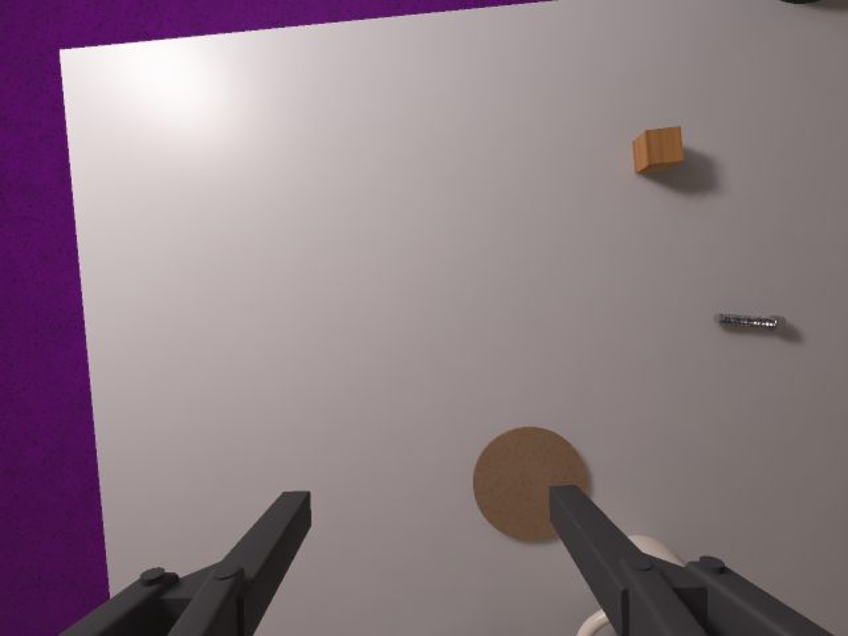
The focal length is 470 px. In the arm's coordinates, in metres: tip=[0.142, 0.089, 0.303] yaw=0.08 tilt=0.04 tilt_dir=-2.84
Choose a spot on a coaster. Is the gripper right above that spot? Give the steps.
Coaster: pixel (525, 480)
Going straight down, the gripper lands at: (437, 384)
Offset right in the picture ≈ 0.068 m
Offset up in the picture ≈ -0.077 m
Picture right, in the arm's axes = (cos(yaw), sin(yaw)) = (cos(0.08), sin(0.08)) = (0.997, 0.080)
Picture up, in the arm's axes = (-sin(yaw), cos(yaw)) = (-0.080, 0.997)
Move = offset right * picture right + offset up * picture up = 0.068 * (0.997, 0.080) + (-0.077) * (-0.080, 0.997) = (0.074, -0.071) m
New position = tip + move = (0.142, 0.089) + (0.074, -0.071) = (0.216, 0.018) m
Distance to move = sqrt(0.074^2 + (-0.071)^2) = 0.103 m
Lined up (within 0.02 m)? 0.103 >= 0.02, so no
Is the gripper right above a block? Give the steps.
Block: pixel (657, 150)
Going straight down, the gripper lands at: (437, 384)
Offset right in the picture ≈ 0.164 m
Offset up in the picture ≈ 0.172 m
Picture right, in the arm's axes = (cos(yaw), sin(yaw)) = (cos(0.08), sin(0.08)) = (0.997, 0.080)
Picture up, in the arm's axes = (-sin(yaw), cos(yaw)) = (-0.080, 0.997)
Move = offset right * picture right + offset up * picture up = 0.164 * (0.997, 0.080) + 0.172 * (-0.080, 0.997) = (0.150, 0.185) m
New position = tip + move = (0.142, 0.089) + (0.150, 0.185) = (0.292, 0.274) m
Distance to move = sqrt(0.150^2 + 0.185^2) = 0.238 m
Lined up (within 0.02 m)? 0.238 >= 0.02, so no
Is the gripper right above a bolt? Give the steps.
Bolt: pixel (753, 321)
Going straight down, the gripper lands at: (437, 384)
Offset right in the picture ≈ 0.241 m
Offset up in the picture ≈ 0.046 m
Picture right, in the arm's axes = (cos(yaw), sin(yaw)) = (cos(0.08), sin(0.08)) = (0.997, 0.080)
Picture up, in the arm's axes = (-sin(yaw), cos(yaw)) = (-0.080, 0.997)
Move = offset right * picture right + offset up * picture up = 0.241 * (0.997, 0.080) + 0.046 * (-0.080, 0.997) = (0.237, 0.065) m
New position = tip + move = (0.142, 0.089) + (0.237, 0.065) = (0.379, 0.154) m
Distance to move = sqrt(0.237^2 + 0.065^2) = 0.246 m
Lined up (within 0.02 m)? 0.246 >= 0.02, so no
